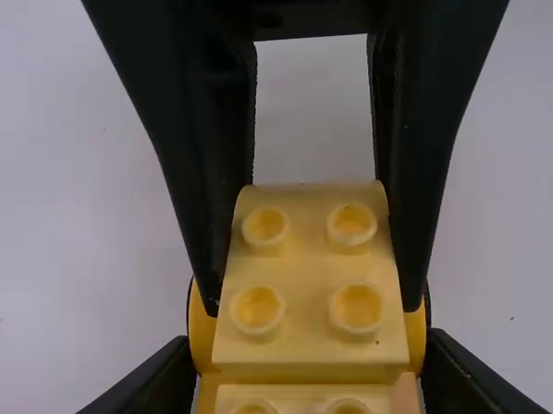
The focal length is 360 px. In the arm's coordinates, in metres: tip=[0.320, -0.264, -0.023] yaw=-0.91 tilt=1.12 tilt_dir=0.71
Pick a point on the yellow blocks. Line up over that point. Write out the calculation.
Yellow blocks: at (310, 315)
Where the gripper would land: (305, 353)
Gap right in the image ≈ 0.005 m
Gap up in the image ≈ -0.004 m
Image right, in the arm's axes = (cos(yaw), sin(yaw)) = (cos(-0.91), sin(-0.91)) = (0.614, -0.790)
Image up, in the arm's axes = (-sin(yaw), cos(yaw)) = (0.790, 0.614)
Move = gap right · image right + gap up · image up = 0.005 · (0.614, -0.790) + (-0.004) · (0.790, 0.614) = (0.000, -0.006) m
Target = tip + move = (0.320, -0.264) + (0.000, -0.006) = (0.320, -0.270) m
Distance to move = √(0.000² + (-0.006)²) = 0.006 m
Lined up before the move (within 0.02 m)? 0.006 < 0.02, so yes
